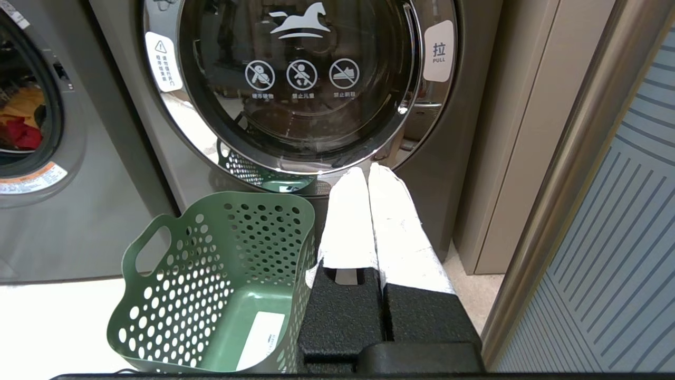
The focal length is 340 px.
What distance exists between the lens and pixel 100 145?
719 mm

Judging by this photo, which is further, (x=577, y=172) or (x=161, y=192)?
(x=161, y=192)

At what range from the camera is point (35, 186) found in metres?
0.784

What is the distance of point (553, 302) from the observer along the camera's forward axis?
1.177 ft

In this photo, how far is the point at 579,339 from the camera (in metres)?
0.331

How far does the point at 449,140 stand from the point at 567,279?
0.400m

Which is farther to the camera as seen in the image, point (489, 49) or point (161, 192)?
point (161, 192)

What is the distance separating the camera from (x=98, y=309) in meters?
0.897

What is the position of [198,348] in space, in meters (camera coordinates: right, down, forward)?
(-0.299, 0.337, 0.739)

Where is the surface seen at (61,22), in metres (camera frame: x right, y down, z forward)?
(-0.465, -0.283, 0.583)

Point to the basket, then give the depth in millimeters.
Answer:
(211, 284), 805 millimeters

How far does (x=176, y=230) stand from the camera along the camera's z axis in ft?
2.247

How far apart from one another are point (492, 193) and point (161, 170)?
0.746m

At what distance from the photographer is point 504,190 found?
2.434 feet

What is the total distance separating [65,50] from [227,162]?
33.0 centimetres

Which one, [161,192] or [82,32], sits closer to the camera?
[82,32]

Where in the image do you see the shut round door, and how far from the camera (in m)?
(300, 78), 0.607 m

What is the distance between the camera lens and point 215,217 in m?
0.774

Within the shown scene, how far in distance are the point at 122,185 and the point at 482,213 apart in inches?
32.48
